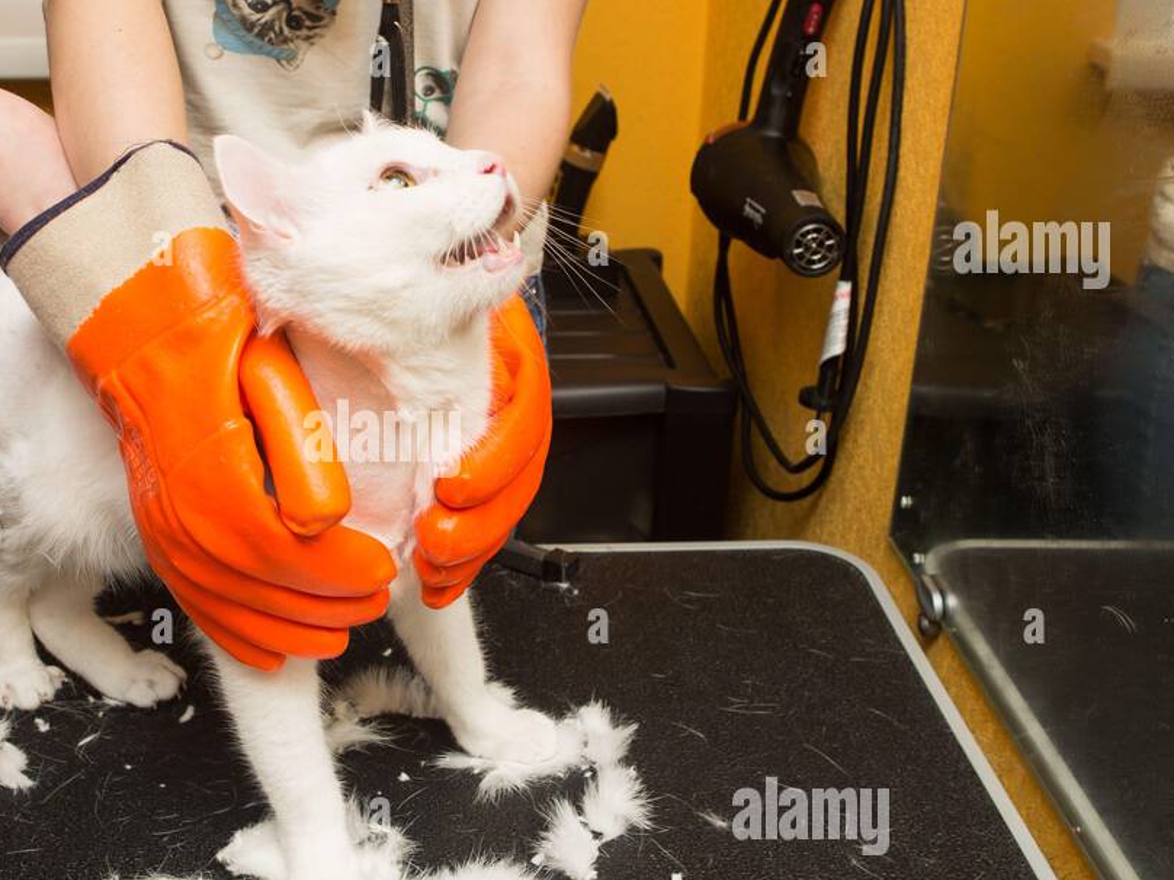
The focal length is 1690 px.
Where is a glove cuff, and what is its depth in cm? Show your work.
Location: (109, 233)
Endpoints: (22, 296), (199, 164)
Size in pixels = √((199 − 22)² + (296 − 164)²) = 221 px
Real size ≈ 10.5 cm
Distance = focal length × real size / size in pixels = 1690 × 10.5 / 221 = 80.3 cm
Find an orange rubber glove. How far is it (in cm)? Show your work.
Location: (207, 417)
Endpoints: (93, 183), (320, 655)
Size in pixels = √((320 − 93)² + (655 − 183)²) = 524 px
Real size ≈ 24.2 cm
Distance = focal length × real size / size in pixels = 1690 × 24.2 / 524 = 78.0 cm
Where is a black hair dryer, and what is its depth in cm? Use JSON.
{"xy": [770, 145], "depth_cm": 136.2}
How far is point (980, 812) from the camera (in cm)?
87.3
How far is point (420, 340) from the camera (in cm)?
77.5
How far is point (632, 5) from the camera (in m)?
1.661
